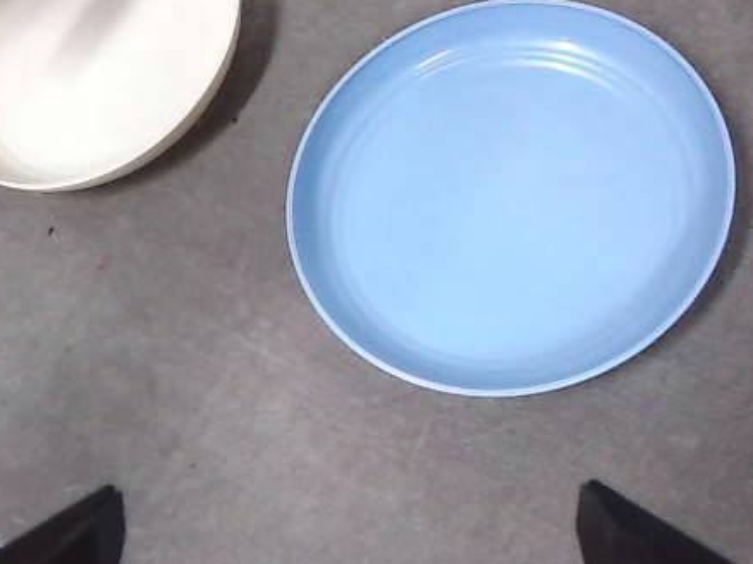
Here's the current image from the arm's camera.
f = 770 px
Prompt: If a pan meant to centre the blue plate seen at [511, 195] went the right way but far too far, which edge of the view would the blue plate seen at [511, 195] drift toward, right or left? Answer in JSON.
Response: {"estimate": "left"}

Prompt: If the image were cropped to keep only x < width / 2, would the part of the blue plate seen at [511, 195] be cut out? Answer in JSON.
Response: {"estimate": "yes"}

